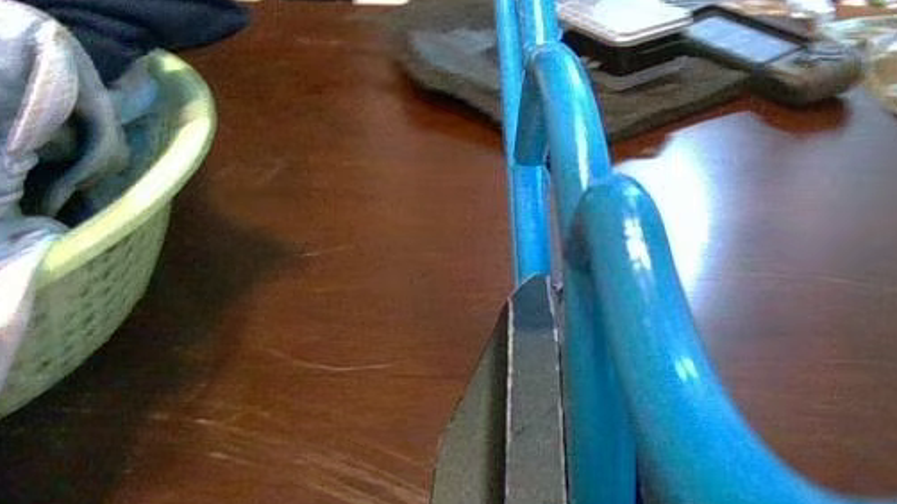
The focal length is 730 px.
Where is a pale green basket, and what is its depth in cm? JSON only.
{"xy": [95, 274], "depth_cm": 26.7}
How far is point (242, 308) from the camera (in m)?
0.348
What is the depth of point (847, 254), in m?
0.416
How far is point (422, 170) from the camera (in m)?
0.461
